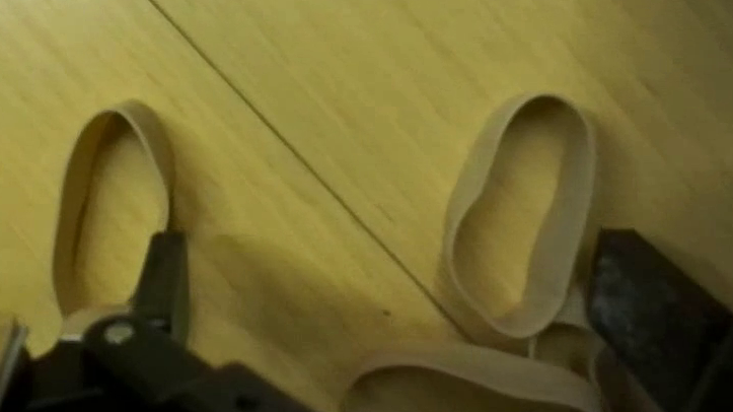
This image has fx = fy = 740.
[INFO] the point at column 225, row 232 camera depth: 7 inches
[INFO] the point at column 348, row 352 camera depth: 7 inches
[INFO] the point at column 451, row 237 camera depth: 7 inches
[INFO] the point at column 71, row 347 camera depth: 5 inches
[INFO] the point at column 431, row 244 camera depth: 7 inches
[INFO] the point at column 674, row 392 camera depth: 5 inches
